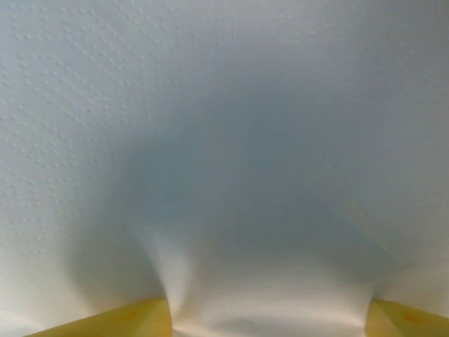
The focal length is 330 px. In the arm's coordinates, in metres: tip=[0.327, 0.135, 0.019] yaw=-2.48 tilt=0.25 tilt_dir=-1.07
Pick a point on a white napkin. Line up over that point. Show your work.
White napkin: at (264, 119)
Spot straight below the gripper: (268, 316)
Offset right in the picture ≈ -0.001 m
Offset up in the picture ≈ 0.054 m
Picture right, in the arm's axes = (cos(yaw), sin(yaw)) = (cos(-2.48), sin(-2.48)) = (-0.789, -0.614)
Picture up, in the arm's axes = (-sin(yaw), cos(yaw)) = (0.614, -0.789)
Move = offset right * picture right + offset up * picture up = -0.001 * (-0.789, -0.614) + 0.054 * (0.614, -0.789) = (0.034, -0.042) m
New position = tip + move = (0.327, 0.135) + (0.034, -0.042) = (0.361, 0.093) m
Length of the move = sqrt(0.034^2 + (-0.042)^2) = 0.054 m
Lined up before the move (within 0.02 m)? 0.054 >= 0.02, so no
